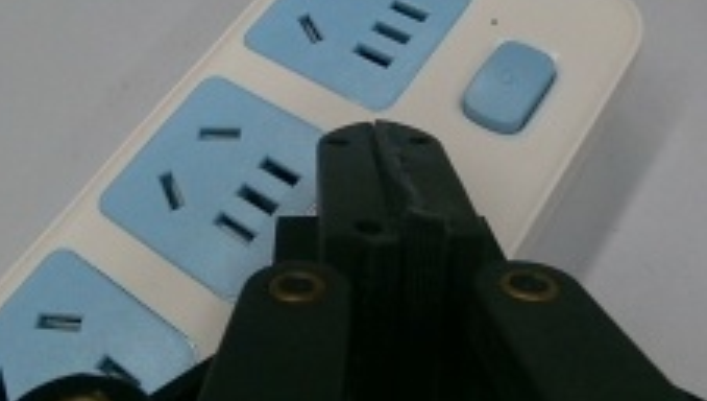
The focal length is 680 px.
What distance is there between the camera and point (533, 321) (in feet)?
0.229

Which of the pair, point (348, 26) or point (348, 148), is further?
point (348, 26)

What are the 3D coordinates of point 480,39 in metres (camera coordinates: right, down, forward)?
(0.024, -0.031, 0.129)

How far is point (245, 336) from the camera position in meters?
0.066

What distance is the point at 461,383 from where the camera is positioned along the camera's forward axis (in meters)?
0.081

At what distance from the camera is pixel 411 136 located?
10.9cm

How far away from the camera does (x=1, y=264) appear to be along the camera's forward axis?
0.148 metres

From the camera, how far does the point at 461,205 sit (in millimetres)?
85

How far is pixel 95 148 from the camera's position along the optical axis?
159mm

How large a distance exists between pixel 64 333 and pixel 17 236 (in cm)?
5.4

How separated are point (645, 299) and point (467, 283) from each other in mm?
64

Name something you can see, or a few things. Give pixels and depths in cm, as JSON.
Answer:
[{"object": "blue switch", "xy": [508, 86], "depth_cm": 12.2}]

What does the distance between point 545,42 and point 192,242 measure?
0.074 m

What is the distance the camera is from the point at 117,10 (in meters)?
0.179

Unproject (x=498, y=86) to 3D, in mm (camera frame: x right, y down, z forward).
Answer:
(26, -21, 122)

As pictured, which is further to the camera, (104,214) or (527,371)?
(104,214)

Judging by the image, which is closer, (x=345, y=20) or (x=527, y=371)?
(x=527, y=371)
